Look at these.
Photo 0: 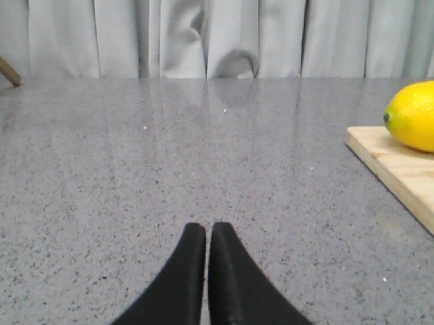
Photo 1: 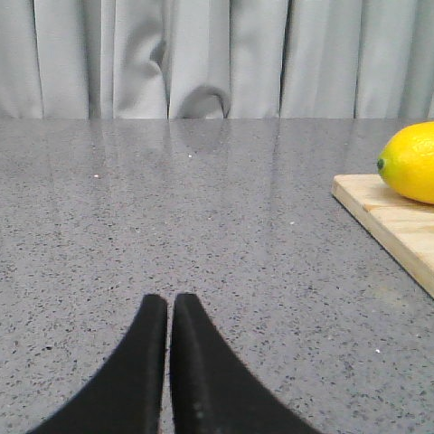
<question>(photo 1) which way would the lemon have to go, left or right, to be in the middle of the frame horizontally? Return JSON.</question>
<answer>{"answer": "left"}</answer>
